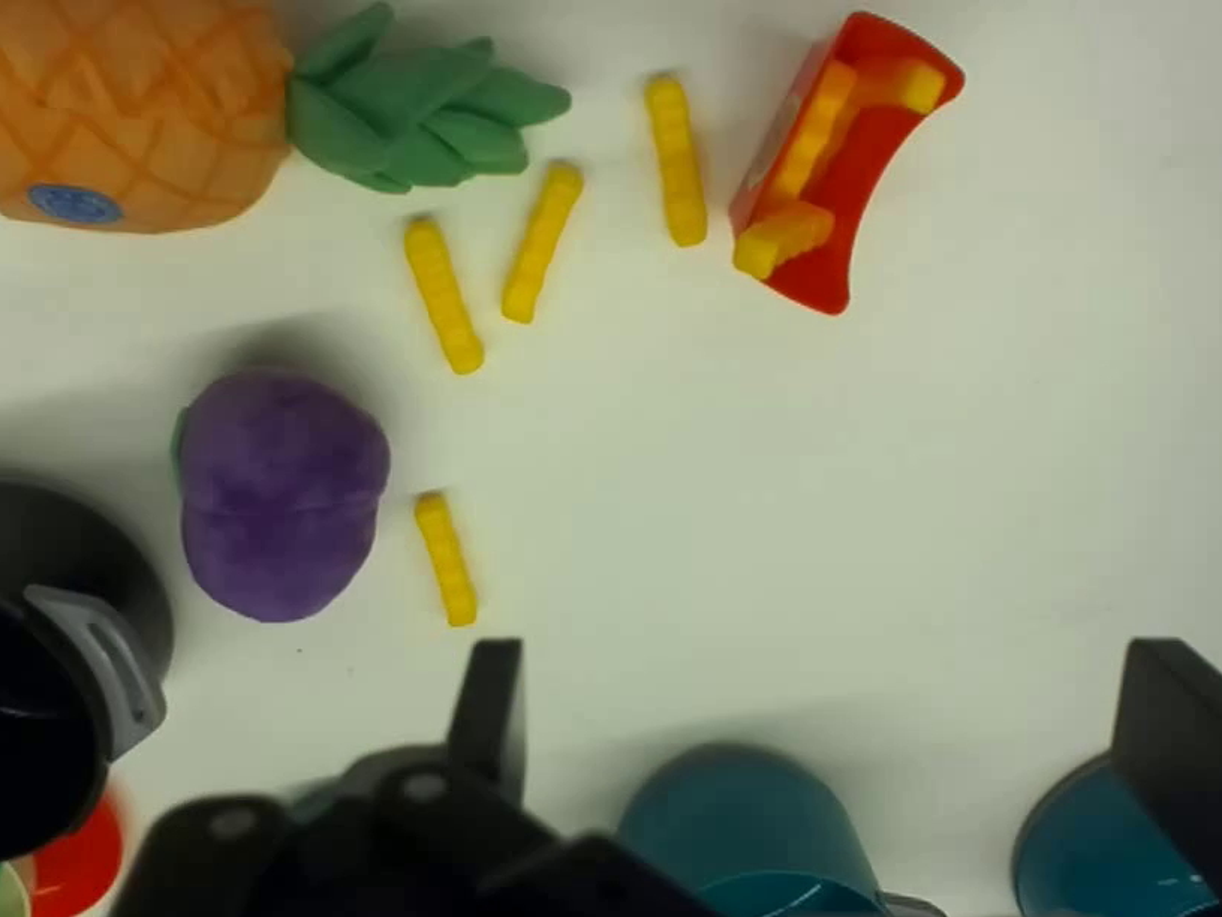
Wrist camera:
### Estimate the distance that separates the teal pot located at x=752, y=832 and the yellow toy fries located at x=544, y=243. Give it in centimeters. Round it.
Roughly 23 centimeters.

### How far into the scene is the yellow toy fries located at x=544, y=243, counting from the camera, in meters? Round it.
It's about 0.37 meters away.

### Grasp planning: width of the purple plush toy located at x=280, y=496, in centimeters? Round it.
Something like 6 centimeters.

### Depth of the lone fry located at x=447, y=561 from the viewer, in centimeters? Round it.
That's 42 centimeters.

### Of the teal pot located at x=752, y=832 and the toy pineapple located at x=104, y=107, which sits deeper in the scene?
The teal pot.

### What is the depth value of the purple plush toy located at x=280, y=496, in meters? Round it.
Roughly 0.35 meters from the viewpoint.

